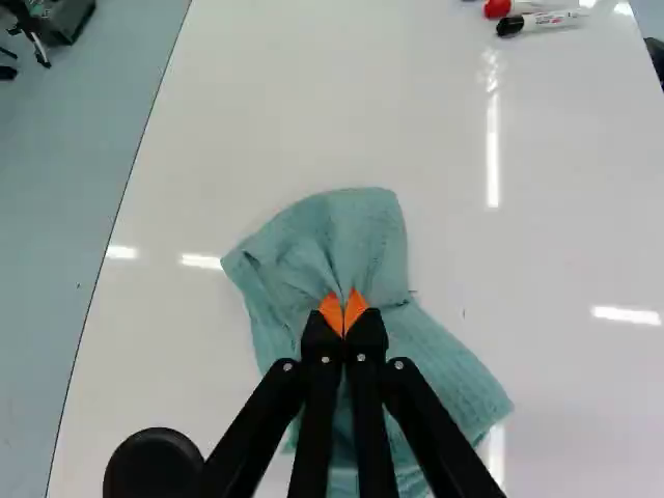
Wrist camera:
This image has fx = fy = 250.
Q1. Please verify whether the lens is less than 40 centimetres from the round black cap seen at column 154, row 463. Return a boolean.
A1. true

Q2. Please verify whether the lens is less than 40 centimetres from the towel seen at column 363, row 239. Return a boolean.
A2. true

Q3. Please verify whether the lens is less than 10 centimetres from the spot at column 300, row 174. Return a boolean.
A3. false

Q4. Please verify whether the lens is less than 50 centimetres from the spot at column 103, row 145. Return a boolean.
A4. false

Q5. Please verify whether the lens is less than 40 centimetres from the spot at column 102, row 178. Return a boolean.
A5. false

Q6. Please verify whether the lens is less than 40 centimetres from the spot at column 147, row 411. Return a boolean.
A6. true

